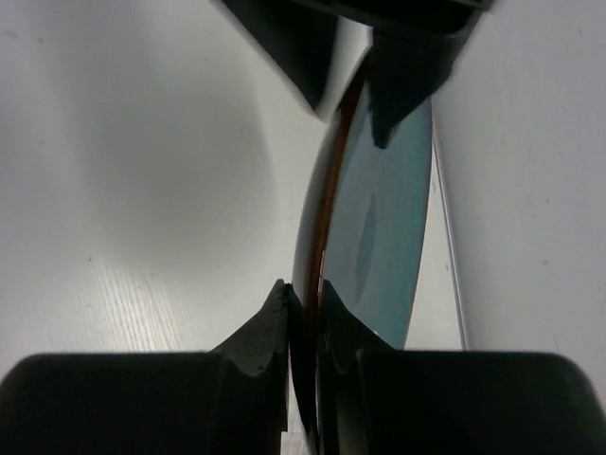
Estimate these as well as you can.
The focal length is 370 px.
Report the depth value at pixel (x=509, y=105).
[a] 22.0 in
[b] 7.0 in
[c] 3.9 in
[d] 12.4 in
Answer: [a]
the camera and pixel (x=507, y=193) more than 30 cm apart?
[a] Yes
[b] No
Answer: [a]
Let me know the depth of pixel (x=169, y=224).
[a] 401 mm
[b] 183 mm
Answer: [a]
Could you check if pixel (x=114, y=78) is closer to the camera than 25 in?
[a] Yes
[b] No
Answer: [a]
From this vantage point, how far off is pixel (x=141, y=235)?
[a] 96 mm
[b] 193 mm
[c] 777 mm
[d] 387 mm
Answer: [d]
